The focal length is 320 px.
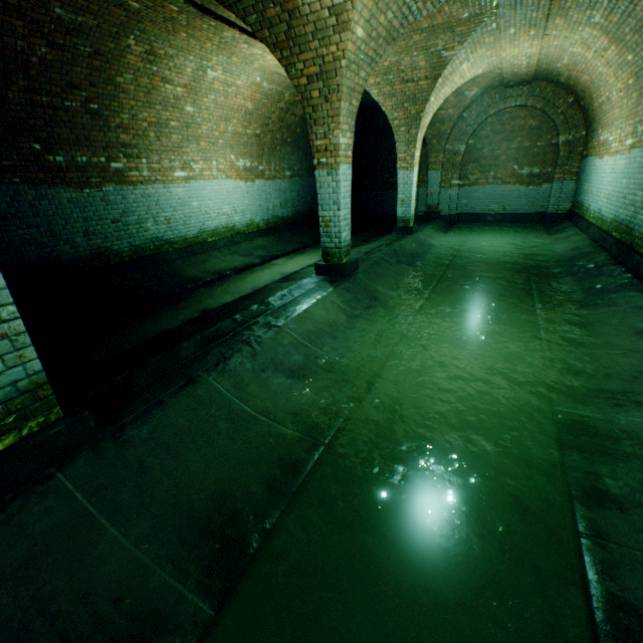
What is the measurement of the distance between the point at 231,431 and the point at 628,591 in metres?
2.57

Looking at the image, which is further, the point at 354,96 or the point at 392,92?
the point at 392,92

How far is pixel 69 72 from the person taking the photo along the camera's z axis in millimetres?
5539

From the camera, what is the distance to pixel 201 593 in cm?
171

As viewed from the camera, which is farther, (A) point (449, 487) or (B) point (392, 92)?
(B) point (392, 92)

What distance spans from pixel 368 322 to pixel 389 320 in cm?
33

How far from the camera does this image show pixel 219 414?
2803 millimetres

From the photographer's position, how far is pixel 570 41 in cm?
717

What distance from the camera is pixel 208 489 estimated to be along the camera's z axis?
7.36 ft

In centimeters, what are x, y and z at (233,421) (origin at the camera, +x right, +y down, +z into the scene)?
(-76, 87, 279)

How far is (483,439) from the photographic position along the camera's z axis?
2750 mm

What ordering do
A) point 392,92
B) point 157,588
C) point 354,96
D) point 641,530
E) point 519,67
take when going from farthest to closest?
point 519,67 → point 392,92 → point 354,96 → point 641,530 → point 157,588

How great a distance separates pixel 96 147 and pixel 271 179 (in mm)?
5918

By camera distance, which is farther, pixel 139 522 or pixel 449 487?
pixel 449 487

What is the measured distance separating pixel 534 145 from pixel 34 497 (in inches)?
613

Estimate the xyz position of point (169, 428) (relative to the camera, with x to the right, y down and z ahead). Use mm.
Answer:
(-1207, 848, 2549)

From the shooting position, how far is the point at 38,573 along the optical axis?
1705 mm

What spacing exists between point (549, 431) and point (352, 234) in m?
12.0

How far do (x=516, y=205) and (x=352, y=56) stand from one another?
36.0 ft

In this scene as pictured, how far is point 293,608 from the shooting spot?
1.73m

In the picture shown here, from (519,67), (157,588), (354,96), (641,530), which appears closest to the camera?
(157,588)

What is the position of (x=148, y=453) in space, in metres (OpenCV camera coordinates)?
(-1.27, 0.97, 2.36)

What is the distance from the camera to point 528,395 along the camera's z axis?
3.26m
